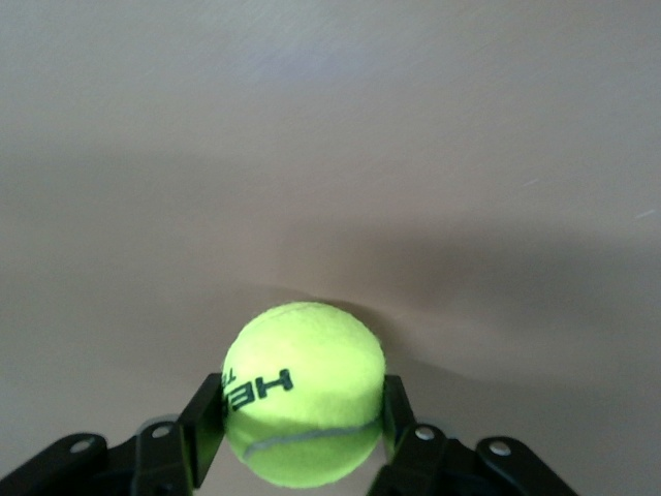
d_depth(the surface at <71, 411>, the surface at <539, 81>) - 3 inches
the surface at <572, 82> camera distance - 5 inches
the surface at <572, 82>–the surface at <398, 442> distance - 5 inches
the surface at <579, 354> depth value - 6 inches
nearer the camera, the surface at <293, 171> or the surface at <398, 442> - the surface at <398, 442>
